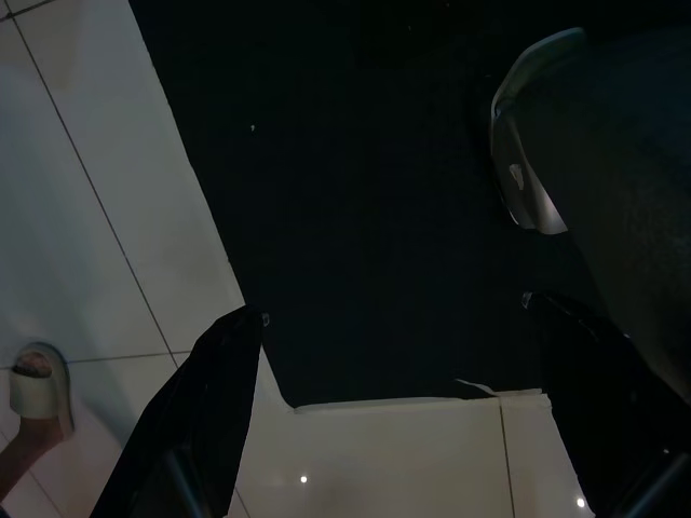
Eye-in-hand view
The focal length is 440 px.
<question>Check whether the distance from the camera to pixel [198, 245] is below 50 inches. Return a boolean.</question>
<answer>true</answer>
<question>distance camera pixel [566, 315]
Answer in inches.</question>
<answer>roughly 3.6 inches</answer>
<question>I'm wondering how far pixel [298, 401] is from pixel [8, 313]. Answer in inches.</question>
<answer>roughly 24.1 inches</answer>
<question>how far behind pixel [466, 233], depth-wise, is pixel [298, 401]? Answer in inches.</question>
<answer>roughly 8.0 inches</answer>
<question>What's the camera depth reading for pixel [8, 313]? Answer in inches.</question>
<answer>roughly 34.2 inches</answer>
